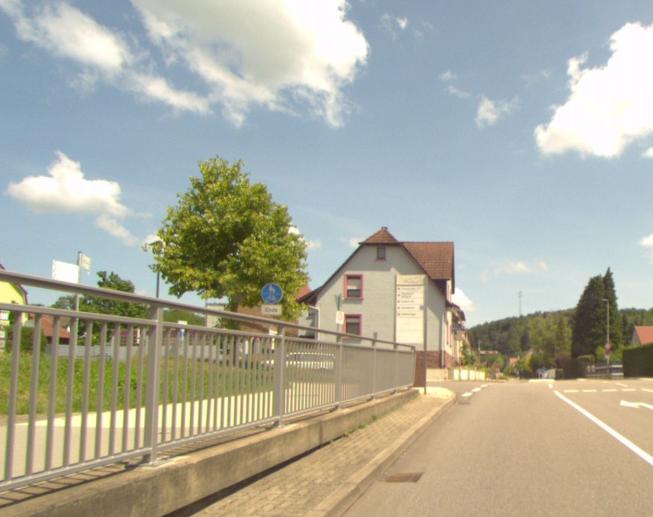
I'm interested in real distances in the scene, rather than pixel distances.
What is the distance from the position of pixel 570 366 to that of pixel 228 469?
75.1m

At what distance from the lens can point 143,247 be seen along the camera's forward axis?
2248cm

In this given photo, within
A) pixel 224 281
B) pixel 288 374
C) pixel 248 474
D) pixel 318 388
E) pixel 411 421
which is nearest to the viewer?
pixel 248 474

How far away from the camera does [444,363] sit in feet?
122

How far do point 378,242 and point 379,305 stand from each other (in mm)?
4415

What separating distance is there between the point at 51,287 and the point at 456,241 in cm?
3000

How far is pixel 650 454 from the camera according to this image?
23.0 ft

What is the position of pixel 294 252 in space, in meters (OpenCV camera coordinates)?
(-0.99, -0.18, 23.28)

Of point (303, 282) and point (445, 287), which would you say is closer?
point (303, 282)

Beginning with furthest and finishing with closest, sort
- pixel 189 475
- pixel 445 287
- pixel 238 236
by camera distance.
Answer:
pixel 445 287, pixel 238 236, pixel 189 475

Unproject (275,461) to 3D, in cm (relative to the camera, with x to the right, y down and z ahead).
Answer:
(-55, 227, 635)

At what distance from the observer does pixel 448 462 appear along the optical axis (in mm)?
7648

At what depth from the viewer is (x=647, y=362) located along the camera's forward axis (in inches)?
1434

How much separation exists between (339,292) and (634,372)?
2470cm

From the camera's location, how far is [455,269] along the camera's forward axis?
4449 cm

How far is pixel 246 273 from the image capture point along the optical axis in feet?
70.0

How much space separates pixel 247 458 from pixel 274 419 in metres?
1.07

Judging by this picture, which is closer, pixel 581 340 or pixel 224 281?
pixel 224 281

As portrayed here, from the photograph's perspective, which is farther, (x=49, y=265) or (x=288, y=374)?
(x=49, y=265)

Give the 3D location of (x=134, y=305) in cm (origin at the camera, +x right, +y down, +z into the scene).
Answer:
(-1819, 528, 6474)

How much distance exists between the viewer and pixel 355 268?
133 ft

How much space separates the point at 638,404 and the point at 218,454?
1290 centimetres

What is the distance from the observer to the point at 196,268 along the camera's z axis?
23.1m
